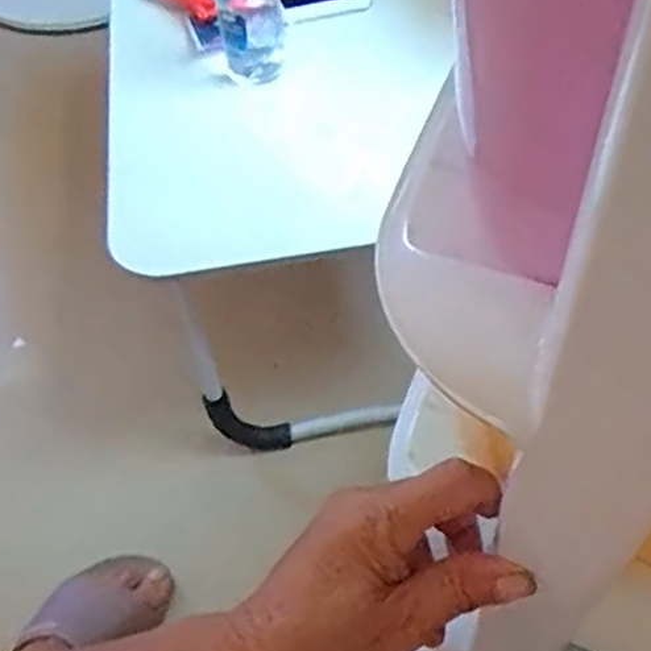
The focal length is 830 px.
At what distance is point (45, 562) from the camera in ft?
2.585

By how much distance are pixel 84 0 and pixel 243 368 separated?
2.336 feet

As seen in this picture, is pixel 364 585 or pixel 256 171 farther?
pixel 256 171

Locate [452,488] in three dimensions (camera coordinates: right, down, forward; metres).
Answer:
(0.048, 0.061, 0.316)

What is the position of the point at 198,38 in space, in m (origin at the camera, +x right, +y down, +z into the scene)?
(-0.126, -0.285, 0.821)

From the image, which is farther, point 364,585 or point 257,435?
point 257,435

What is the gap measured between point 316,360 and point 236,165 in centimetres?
27.3

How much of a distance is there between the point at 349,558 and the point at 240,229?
0.539 metres

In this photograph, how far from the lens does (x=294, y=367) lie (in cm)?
98.9

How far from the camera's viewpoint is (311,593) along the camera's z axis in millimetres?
309

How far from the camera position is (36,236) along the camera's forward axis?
1.709 metres

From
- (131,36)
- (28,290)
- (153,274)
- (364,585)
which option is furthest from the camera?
(28,290)

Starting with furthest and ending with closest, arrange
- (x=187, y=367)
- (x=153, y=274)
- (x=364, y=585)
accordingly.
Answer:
1. (x=187, y=367)
2. (x=153, y=274)
3. (x=364, y=585)

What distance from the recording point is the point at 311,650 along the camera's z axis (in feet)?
1.007

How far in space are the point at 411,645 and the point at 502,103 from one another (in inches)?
8.19

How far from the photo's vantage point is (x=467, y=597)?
12.59 inches

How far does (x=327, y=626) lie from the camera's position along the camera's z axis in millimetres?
307

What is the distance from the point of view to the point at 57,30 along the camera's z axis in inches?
53.34

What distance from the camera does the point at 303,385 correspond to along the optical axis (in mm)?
991

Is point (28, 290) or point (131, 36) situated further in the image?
point (28, 290)

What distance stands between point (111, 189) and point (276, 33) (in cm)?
21.8

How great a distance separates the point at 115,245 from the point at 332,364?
0.374 meters

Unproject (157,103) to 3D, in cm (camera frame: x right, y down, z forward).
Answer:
(-15.9, -21.1, 78.8)
